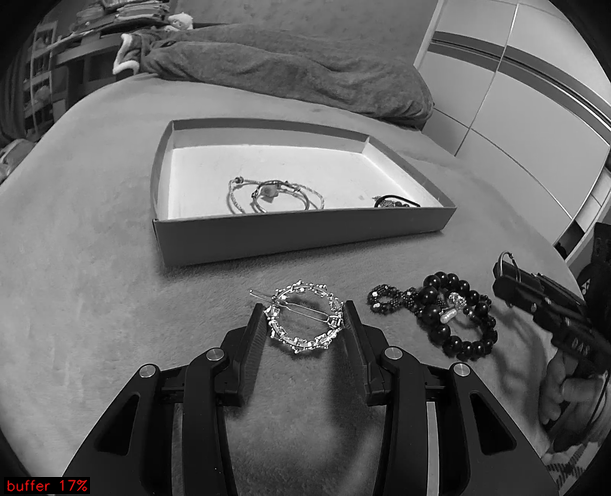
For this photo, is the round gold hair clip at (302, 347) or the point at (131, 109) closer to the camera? the round gold hair clip at (302, 347)
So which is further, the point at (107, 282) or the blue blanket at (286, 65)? the blue blanket at (286, 65)
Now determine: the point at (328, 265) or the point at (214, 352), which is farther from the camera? the point at (328, 265)
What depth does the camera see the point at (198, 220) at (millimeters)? 105 mm
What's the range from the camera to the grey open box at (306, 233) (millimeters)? 148 mm
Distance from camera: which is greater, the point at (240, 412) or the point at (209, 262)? the point at (209, 262)
